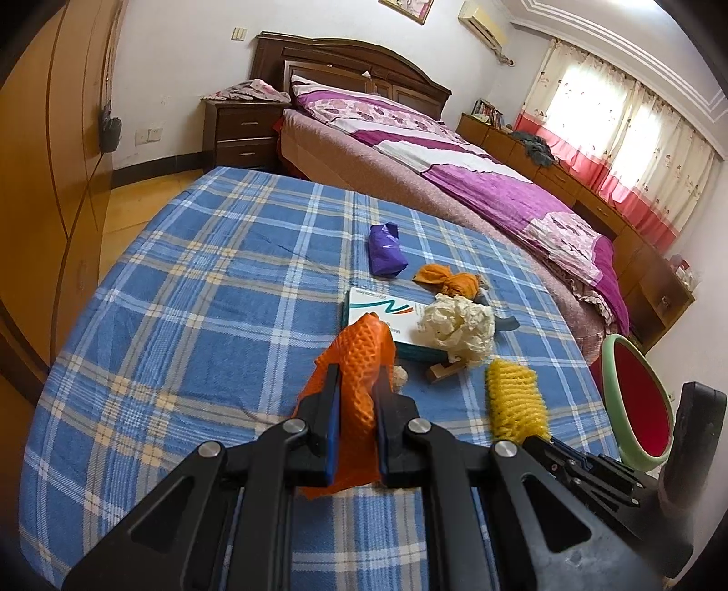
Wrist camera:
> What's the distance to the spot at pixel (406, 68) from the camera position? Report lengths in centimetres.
181 centimetres
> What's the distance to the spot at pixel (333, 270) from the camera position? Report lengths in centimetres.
27 centimetres
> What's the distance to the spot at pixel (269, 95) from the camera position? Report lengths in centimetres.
123 centimetres
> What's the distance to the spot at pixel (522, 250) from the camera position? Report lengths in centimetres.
75 centimetres
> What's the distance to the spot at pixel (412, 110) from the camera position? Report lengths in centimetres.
202 centimetres
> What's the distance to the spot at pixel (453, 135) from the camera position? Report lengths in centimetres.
212 centimetres
